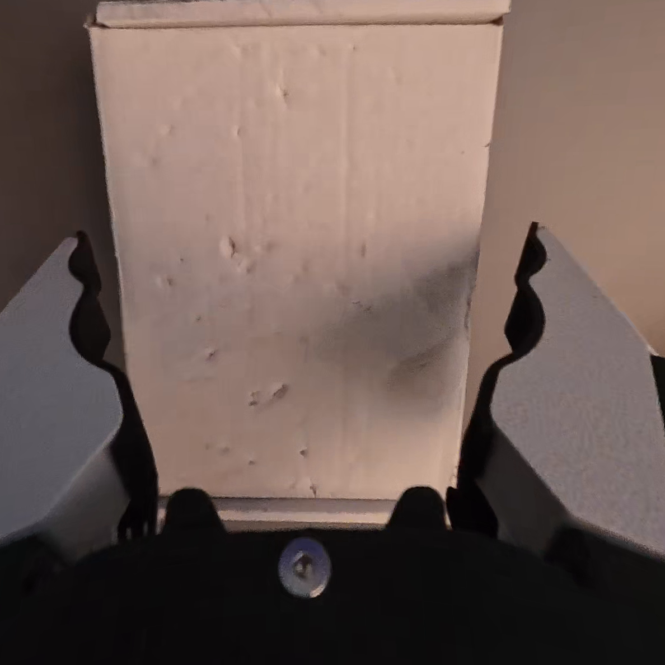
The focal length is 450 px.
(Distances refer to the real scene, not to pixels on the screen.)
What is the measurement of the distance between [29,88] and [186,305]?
4.29 inches

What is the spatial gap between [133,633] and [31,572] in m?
0.019

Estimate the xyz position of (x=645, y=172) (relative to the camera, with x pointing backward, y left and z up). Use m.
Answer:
(-0.170, -0.119, 0.064)

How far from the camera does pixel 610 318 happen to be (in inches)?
3.73

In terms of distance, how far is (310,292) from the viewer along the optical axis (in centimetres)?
13.0

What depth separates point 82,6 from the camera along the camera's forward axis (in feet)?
0.449

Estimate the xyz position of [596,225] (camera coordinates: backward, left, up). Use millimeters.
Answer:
(-179, -103, 45)

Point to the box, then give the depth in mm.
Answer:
(298, 181), 116 mm

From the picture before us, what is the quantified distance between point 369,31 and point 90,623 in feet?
0.396

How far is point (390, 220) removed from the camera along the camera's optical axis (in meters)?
0.122

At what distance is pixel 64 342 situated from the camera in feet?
0.278

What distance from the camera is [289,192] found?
0.118 m

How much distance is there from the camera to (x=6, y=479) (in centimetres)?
6.5

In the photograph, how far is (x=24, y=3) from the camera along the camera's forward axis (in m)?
0.136
